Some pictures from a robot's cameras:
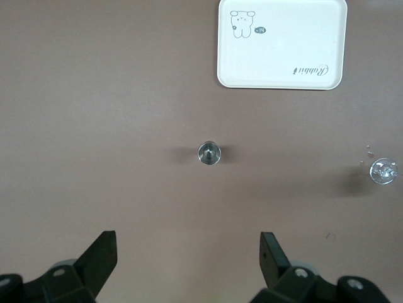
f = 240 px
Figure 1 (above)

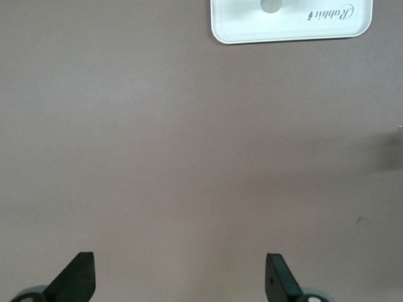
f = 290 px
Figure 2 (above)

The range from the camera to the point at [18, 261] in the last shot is 68.0 cm.
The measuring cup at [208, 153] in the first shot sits 61.6 cm from the camera.
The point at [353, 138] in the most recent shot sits 61.1 cm from the camera.
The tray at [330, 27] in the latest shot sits 57.8 cm from the camera.
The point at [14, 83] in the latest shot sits 61.5 cm from the camera.
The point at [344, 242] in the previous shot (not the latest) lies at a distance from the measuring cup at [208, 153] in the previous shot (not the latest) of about 44.1 cm.
